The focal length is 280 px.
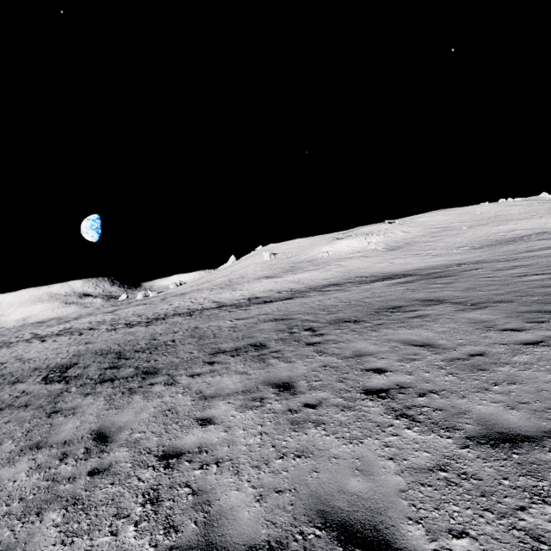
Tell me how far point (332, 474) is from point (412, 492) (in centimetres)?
100

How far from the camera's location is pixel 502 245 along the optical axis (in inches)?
1141

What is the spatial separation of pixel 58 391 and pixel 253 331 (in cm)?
795

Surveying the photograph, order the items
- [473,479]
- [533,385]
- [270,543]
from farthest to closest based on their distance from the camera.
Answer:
[533,385]
[473,479]
[270,543]

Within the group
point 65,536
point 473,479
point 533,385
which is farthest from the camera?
point 533,385

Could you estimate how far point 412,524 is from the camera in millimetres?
2906

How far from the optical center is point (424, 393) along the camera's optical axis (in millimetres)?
5285

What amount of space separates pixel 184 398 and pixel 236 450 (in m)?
3.16

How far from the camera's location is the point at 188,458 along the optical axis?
479cm

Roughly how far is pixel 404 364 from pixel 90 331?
108 feet

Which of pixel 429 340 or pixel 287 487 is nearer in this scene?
pixel 287 487

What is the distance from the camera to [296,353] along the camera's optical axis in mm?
9109

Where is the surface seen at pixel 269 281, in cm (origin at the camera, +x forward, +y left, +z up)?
(4031, 82, -94)

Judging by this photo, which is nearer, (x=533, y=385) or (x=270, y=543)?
(x=270, y=543)

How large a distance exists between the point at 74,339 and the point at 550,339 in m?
31.5

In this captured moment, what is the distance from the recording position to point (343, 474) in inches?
147

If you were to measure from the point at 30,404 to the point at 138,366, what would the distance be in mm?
3425

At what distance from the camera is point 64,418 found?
7605 millimetres

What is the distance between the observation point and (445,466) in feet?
11.6

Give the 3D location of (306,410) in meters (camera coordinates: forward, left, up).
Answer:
(5.56, -0.62, -2.72)

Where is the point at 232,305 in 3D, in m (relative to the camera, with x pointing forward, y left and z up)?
(27.22, 4.30, -2.93)

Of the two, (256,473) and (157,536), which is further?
(256,473)

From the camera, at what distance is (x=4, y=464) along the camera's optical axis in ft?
19.1
